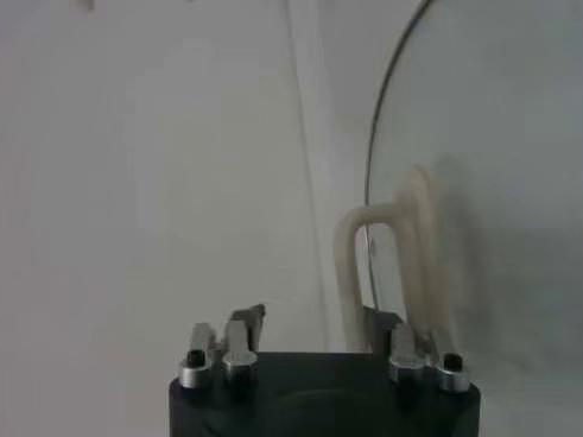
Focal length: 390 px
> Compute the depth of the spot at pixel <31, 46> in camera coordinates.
52.8 cm
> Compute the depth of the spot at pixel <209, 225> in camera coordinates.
54.5 cm
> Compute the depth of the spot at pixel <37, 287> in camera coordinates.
50.5 cm
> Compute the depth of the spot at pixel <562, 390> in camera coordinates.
15.7 cm
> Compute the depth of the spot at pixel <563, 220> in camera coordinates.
14.6 cm
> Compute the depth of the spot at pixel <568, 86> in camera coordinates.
13.6 cm
